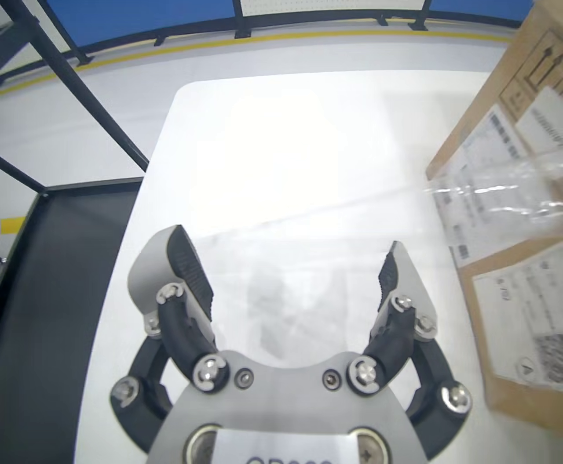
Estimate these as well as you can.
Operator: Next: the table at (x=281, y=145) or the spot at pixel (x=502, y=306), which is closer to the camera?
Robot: spot at pixel (x=502, y=306)
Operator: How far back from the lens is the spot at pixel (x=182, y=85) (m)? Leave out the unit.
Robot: 1.36
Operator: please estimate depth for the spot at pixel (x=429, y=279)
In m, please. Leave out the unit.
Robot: 0.19
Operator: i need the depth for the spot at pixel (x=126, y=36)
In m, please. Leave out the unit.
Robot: 1.60
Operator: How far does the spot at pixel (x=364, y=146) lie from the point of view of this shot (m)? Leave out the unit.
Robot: 0.26
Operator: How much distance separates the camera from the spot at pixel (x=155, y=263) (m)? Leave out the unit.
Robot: 0.08
